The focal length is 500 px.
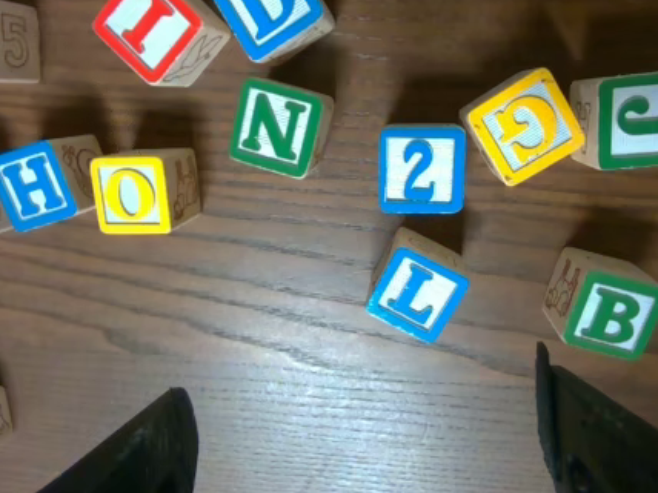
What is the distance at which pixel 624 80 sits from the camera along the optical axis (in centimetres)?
15.5

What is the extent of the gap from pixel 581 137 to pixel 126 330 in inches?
8.46

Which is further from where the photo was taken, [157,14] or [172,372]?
[172,372]

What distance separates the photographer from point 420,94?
0.637 feet

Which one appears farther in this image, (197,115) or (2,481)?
(2,481)

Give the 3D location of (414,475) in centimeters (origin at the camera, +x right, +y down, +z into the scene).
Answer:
(4.2, 11.3, 24.6)

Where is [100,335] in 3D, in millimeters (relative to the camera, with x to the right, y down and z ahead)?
(-111, 43, 249)

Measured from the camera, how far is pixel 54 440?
27.3cm

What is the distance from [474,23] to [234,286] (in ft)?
0.490

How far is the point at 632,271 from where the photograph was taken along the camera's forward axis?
0.614ft

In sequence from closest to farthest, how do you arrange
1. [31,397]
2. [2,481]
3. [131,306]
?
1. [131,306]
2. [31,397]
3. [2,481]

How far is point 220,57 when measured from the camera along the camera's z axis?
0.202m

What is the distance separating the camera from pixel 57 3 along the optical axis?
206 millimetres

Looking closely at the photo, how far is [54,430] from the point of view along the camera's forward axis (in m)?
0.271

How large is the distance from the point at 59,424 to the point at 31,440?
0.069 ft

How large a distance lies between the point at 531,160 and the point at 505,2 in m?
0.063

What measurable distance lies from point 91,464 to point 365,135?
159mm

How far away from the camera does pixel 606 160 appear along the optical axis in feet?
0.534

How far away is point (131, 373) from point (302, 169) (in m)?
0.147

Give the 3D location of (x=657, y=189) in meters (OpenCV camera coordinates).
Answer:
(0.131, -0.023, 0.191)

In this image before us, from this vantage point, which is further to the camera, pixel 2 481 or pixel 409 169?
pixel 2 481

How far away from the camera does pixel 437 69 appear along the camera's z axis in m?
0.191

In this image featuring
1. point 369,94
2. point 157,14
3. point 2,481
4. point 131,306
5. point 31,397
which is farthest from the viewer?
point 2,481
